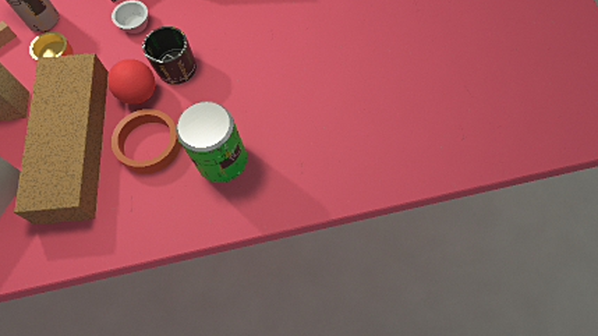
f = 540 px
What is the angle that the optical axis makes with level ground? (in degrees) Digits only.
65

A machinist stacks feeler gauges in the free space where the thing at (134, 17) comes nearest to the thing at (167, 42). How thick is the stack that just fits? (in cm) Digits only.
5.7

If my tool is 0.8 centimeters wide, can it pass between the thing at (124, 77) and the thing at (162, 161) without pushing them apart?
Yes

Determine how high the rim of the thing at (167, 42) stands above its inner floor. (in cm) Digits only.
5.6

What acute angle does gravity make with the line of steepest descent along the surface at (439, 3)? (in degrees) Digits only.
90

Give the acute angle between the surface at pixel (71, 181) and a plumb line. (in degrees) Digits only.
90

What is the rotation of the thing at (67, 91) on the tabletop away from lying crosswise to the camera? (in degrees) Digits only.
86

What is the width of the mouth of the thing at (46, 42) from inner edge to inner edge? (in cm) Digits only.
4.9

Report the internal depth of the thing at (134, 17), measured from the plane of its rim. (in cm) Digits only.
2.2

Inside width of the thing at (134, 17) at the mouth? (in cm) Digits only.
4.8

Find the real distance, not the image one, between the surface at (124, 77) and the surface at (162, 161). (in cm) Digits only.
13.2

